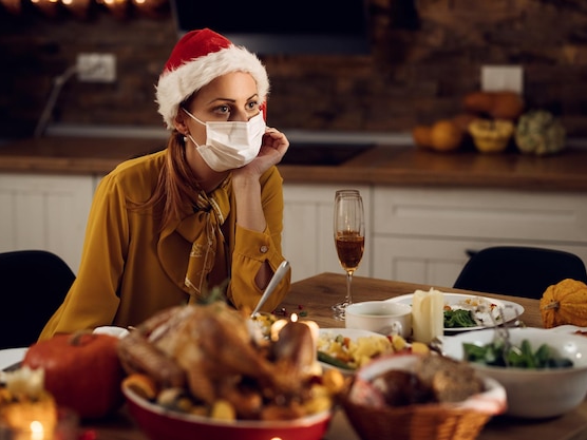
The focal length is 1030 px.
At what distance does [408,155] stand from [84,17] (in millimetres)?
1458

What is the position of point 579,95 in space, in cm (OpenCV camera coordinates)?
(103, -45, 374)

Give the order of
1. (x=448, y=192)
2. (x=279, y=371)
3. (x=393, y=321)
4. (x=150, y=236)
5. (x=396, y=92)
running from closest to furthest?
(x=279, y=371), (x=393, y=321), (x=150, y=236), (x=448, y=192), (x=396, y=92)

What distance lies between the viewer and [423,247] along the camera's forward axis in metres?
3.36

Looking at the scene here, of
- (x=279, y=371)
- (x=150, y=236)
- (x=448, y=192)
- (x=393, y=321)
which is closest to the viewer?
(x=279, y=371)

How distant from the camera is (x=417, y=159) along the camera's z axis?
3.54 m

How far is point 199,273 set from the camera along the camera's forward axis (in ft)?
7.08

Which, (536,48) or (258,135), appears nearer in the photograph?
(258,135)

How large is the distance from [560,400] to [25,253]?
1.33 m

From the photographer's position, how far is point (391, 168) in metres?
3.34

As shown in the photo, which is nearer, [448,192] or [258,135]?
[258,135]

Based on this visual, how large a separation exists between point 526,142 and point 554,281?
1.24 meters

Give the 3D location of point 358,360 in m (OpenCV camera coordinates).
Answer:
(0.10, 0.21, 1.52)

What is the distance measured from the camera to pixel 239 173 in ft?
7.38

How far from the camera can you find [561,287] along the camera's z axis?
1830 millimetres

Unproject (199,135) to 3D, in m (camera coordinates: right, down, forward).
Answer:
(-0.20, -0.18, 2.23)

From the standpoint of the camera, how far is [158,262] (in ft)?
7.12

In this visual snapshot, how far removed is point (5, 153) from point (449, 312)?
233 cm

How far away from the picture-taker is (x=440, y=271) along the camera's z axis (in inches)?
133

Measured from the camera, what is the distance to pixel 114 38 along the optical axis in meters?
4.14

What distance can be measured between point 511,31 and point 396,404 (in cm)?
272

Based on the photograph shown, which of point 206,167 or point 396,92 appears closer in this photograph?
point 206,167

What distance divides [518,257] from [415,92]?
60.0 inches
